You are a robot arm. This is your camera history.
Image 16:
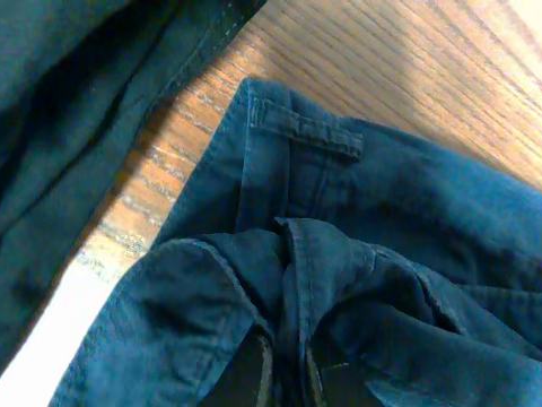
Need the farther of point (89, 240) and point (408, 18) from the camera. point (408, 18)
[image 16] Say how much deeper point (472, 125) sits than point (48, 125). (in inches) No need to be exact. 3
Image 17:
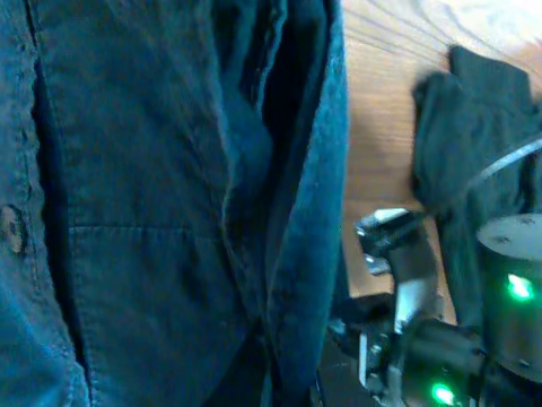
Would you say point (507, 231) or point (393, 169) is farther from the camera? point (393, 169)
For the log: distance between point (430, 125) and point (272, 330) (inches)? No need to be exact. 16
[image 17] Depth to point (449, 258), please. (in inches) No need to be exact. 17
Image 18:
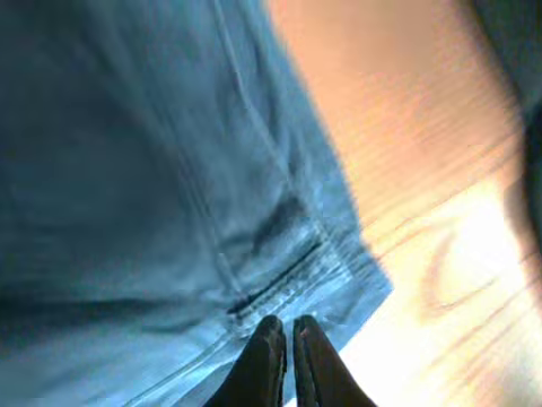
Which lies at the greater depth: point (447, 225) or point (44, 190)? point (447, 225)
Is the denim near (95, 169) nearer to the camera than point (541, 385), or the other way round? denim near (95, 169)
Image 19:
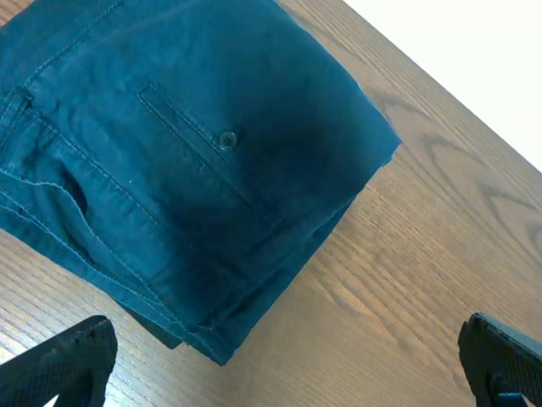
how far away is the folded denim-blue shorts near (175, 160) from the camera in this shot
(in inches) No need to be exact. 10
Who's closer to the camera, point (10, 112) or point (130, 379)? point (10, 112)
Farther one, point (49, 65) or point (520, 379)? point (49, 65)
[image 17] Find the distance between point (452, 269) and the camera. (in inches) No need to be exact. 16
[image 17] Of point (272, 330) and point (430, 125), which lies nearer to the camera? point (272, 330)
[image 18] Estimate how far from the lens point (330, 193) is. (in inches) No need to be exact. 7
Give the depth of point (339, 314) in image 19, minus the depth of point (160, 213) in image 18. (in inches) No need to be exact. 9
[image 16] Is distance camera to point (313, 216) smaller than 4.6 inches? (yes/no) No
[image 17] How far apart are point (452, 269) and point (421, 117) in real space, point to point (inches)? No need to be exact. 7
